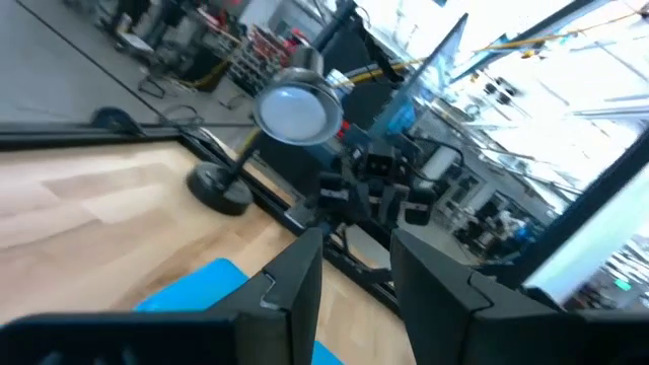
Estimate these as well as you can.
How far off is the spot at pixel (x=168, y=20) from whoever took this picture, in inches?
About 120.5 in.
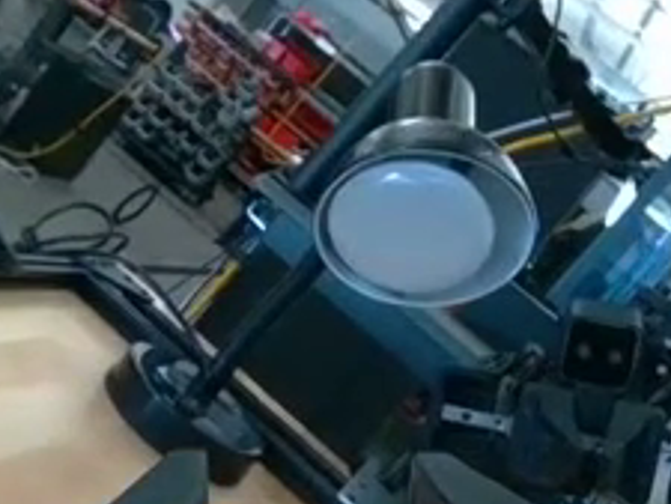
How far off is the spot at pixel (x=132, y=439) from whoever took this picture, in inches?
About 19.4 in.
